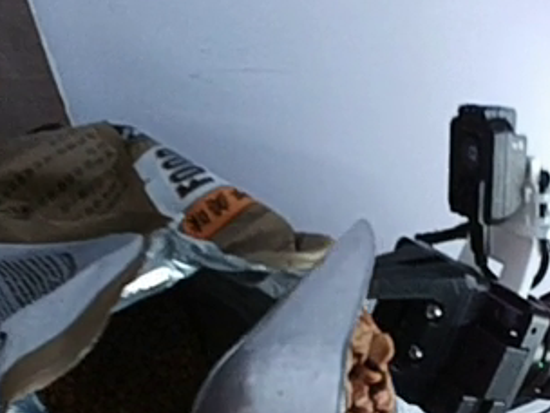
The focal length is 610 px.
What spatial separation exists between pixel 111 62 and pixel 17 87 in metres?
0.18

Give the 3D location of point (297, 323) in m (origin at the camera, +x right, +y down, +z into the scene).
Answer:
(0.004, 0.022, 0.113)

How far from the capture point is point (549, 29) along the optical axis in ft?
2.23

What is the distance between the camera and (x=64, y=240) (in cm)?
28.6

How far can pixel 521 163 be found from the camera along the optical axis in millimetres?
260

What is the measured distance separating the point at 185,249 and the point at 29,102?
45.6 cm

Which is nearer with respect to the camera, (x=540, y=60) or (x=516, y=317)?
(x=516, y=317)

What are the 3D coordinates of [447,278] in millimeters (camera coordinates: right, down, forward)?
(75, 31, 257)

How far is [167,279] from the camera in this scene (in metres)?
0.24

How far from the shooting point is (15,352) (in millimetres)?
229

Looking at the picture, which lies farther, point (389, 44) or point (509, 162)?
point (389, 44)

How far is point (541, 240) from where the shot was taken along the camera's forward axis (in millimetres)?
266

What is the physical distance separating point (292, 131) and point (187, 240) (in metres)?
0.51

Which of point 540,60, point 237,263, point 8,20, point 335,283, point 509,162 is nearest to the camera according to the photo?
point 335,283

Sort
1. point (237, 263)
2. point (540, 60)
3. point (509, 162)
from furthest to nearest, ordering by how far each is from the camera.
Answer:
point (540, 60) > point (509, 162) > point (237, 263)

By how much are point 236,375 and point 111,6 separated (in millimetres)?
727

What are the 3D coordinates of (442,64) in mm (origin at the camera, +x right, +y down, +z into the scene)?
(199, -173, 703)

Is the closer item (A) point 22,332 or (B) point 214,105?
(A) point 22,332

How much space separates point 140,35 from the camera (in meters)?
0.74

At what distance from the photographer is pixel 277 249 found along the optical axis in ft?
0.83

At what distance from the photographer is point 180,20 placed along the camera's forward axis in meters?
0.74

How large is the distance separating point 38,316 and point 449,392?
0.18 metres

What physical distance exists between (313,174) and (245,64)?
159mm
